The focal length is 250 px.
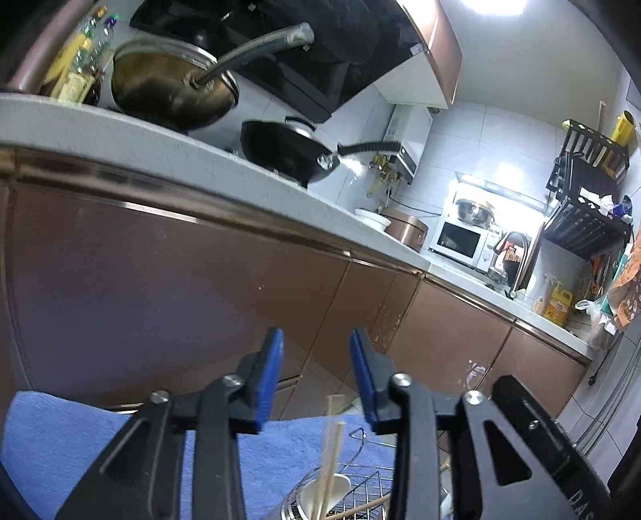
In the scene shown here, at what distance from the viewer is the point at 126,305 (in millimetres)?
218

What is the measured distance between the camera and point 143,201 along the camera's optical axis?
19.5 cm

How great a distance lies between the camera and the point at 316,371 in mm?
619

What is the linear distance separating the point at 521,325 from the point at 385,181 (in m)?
1.169

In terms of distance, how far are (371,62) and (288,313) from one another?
0.924 m

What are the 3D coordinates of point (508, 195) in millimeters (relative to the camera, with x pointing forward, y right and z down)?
(1200, 1252, -488)

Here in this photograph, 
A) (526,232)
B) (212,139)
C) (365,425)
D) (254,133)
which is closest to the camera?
(365,425)

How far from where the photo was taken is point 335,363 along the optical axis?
2.221 ft

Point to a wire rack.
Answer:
(364,479)

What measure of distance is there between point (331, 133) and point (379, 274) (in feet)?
2.576

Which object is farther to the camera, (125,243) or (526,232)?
(526,232)

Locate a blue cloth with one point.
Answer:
(60,431)

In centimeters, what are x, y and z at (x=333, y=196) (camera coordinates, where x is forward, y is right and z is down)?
(123.3, 8.1, -37.8)

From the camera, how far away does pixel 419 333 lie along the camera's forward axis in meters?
0.957

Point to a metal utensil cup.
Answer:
[298,500]

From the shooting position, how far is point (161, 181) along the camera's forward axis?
0.655 feet

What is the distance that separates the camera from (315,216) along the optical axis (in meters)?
0.374

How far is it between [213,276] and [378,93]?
1.425m

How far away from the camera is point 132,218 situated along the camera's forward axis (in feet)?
0.630

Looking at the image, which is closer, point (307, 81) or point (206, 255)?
point (206, 255)
